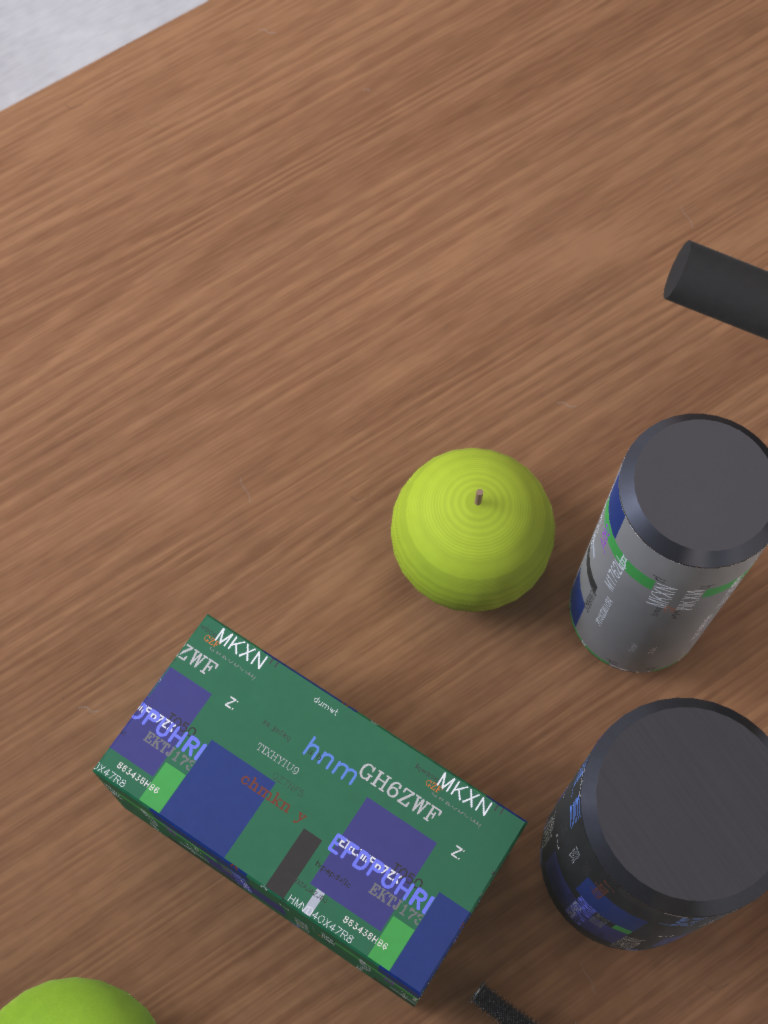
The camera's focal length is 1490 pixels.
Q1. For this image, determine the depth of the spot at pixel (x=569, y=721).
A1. 58.0 centimeters from the camera.

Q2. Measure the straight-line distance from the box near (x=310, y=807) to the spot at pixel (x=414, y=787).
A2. It comes to 3.5 centimeters.

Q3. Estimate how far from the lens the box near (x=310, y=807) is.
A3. That's 49.6 centimeters.

